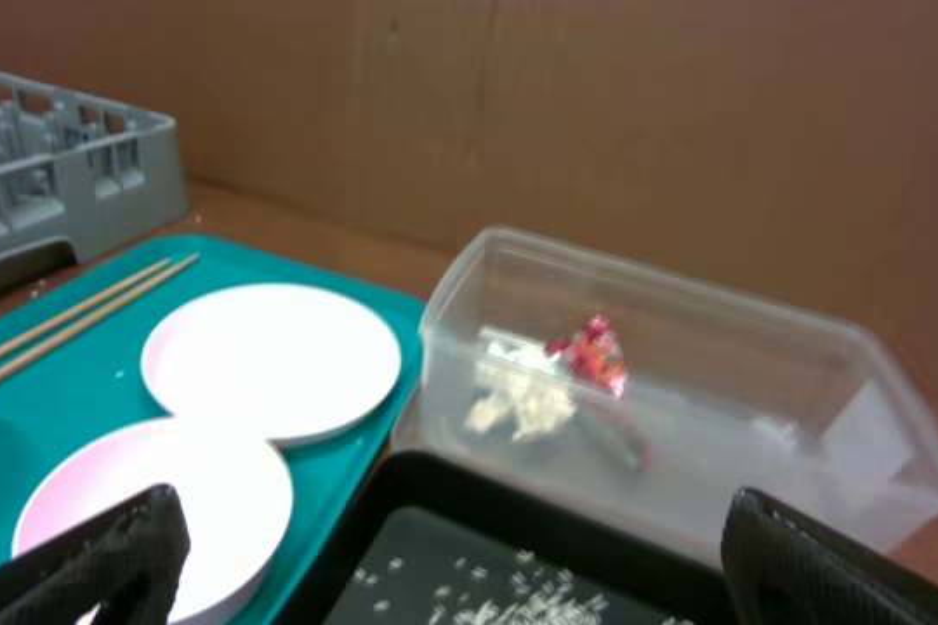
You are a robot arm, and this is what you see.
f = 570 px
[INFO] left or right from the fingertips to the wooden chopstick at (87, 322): left
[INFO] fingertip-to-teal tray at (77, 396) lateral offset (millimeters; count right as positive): -256
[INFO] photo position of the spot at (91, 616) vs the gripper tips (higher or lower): lower
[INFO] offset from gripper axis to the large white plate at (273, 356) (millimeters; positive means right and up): (-142, -146)
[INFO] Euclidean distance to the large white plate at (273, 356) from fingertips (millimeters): 375
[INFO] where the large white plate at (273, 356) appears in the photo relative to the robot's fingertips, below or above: above
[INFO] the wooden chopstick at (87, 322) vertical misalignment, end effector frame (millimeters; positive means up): -119
